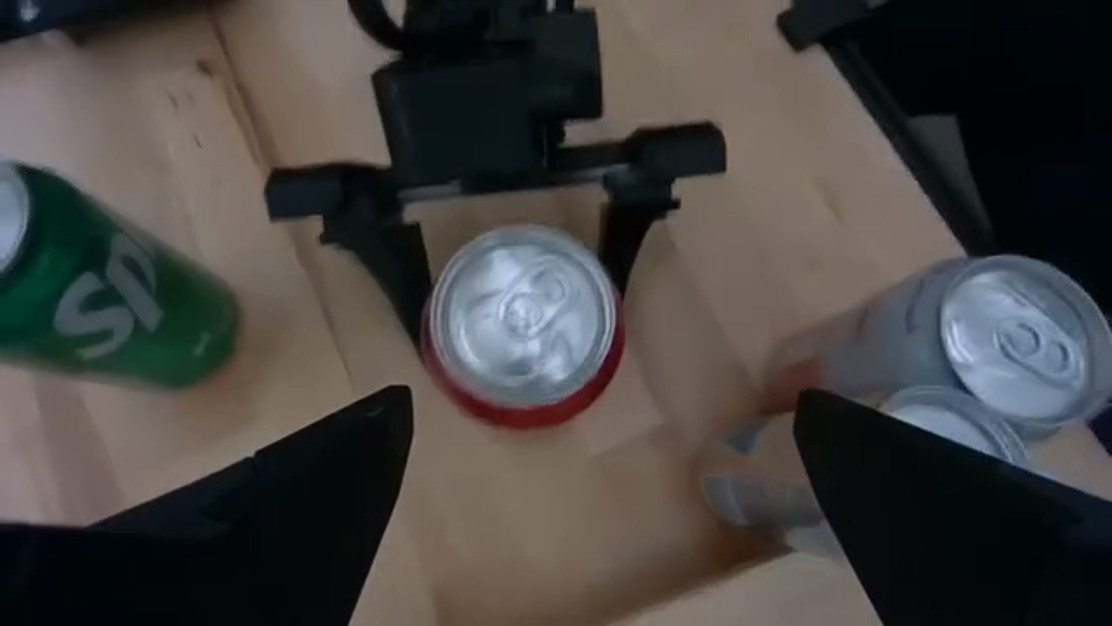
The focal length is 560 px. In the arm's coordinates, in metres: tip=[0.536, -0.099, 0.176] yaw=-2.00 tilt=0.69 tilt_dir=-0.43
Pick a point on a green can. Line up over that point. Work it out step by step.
Green can: at (117, 313)
Where the gripper would land: (583, 477)
Gap right in the image: about -0.168 m
Gap up in the image: about 0.050 m
Image right, in the arm's axes = (cos(yaw), sin(yaw)) = (cos(-2.00), sin(-2.00)) = (-0.416, -0.909)
Image up, in the arm's axes = (-sin(yaw), cos(yaw)) = (0.909, -0.416)
Move = gap right * image right + gap up * image up = -0.168 * (-0.416, -0.909) + 0.050 * (0.909, -0.416) = (0.115, 0.132) m
Target = tip + move = (0.536, -0.099) + (0.115, 0.132) = (0.651, 0.033) m
Distance to move = sqrt(0.115^2 + 0.132^2) = 0.175 m
Lined up before moving (within 0.02 m)? 0.175 >= 0.02, so no
